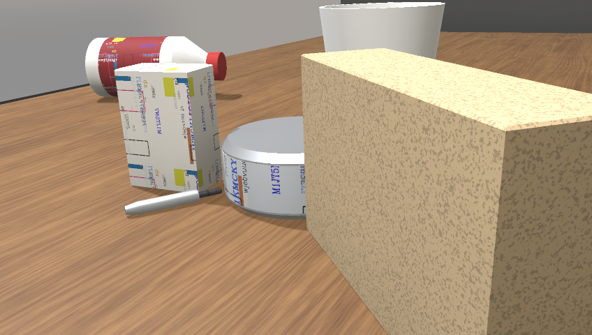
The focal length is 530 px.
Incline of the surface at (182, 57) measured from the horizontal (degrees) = 66°
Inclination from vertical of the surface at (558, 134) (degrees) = 0°
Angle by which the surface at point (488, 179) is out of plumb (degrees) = 0°
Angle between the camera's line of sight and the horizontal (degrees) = 19°
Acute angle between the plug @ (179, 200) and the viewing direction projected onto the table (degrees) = 63°
